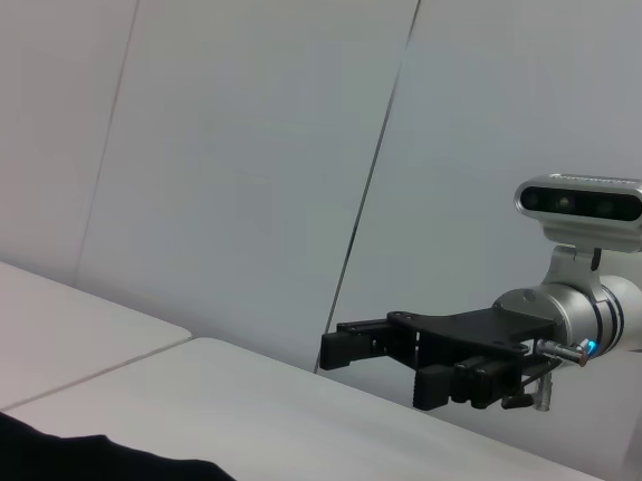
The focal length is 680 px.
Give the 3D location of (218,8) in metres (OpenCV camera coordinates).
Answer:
(-0.135, -0.305, 0.893)

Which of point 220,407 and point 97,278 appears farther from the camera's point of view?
point 97,278

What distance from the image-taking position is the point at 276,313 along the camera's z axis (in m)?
0.910

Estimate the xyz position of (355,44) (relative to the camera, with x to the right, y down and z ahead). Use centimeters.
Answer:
(4.3, -24.8, 86.3)

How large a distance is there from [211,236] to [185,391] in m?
0.277

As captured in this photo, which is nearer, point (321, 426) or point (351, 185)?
point (321, 426)

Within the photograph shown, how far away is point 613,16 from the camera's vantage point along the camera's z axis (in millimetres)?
804

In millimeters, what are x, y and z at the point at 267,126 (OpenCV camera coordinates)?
(-71, -150, 893)

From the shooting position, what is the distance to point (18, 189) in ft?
3.171

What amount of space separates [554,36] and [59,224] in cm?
69.5

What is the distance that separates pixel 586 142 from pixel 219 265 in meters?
0.485

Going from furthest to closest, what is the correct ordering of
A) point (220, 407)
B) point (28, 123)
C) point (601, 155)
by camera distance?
point (28, 123)
point (601, 155)
point (220, 407)

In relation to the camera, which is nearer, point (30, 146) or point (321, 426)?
point (321, 426)

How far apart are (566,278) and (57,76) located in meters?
0.747

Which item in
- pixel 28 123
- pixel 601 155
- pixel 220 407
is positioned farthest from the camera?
pixel 28 123

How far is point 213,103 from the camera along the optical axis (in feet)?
2.968

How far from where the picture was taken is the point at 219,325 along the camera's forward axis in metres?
0.927

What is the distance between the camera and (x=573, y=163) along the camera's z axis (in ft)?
2.701

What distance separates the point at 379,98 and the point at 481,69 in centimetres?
12.7

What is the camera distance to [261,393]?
29.54 inches

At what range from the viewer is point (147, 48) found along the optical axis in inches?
36.00

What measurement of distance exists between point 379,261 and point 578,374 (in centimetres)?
27.1

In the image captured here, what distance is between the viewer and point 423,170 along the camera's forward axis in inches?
33.79
